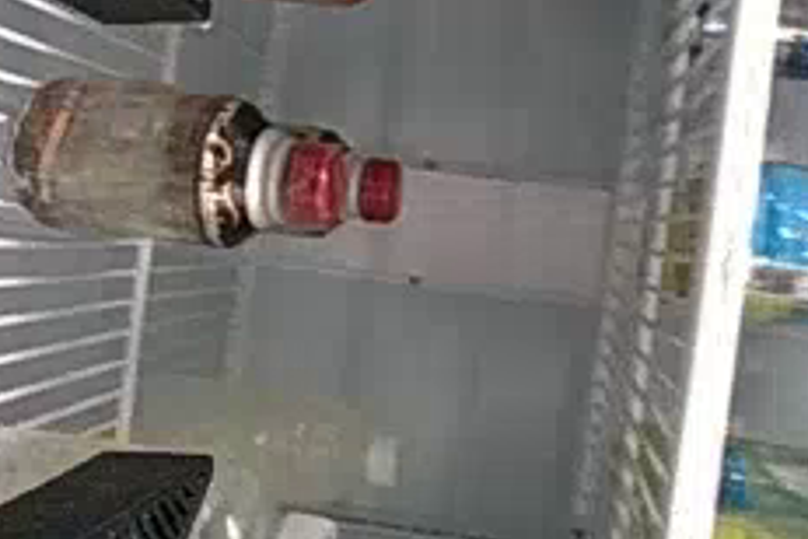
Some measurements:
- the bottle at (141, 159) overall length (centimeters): 19.5
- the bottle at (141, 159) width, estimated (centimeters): 6.1
